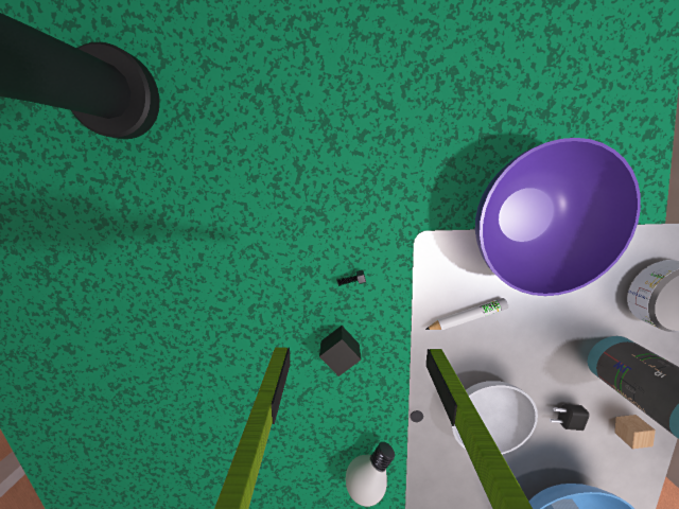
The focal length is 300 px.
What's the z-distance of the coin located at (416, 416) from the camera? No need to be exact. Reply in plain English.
The distance between the camera and the coin located at (416, 416) comes out to 43 centimeters.
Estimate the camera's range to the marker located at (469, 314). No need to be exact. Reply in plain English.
The distance from the camera to the marker located at (469, 314) is 38 centimeters.
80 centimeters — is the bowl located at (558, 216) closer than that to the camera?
yes
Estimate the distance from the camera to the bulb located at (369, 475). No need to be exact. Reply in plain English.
From where the picture was taken, the bulb located at (369, 475) is about 40 centimeters away.
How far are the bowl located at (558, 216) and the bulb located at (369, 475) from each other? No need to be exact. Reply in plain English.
The distance from the bowl located at (558, 216) to the bulb located at (369, 475) is 41 centimeters.
